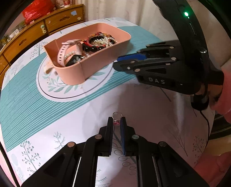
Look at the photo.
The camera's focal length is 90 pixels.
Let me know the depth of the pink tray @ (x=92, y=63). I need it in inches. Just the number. 5.4
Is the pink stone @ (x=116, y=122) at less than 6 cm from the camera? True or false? false
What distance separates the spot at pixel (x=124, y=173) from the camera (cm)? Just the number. 10.1
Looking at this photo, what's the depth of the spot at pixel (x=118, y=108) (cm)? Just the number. 14.3
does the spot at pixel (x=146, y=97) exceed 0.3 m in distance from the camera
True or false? false
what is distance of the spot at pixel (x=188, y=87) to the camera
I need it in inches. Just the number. 2.5
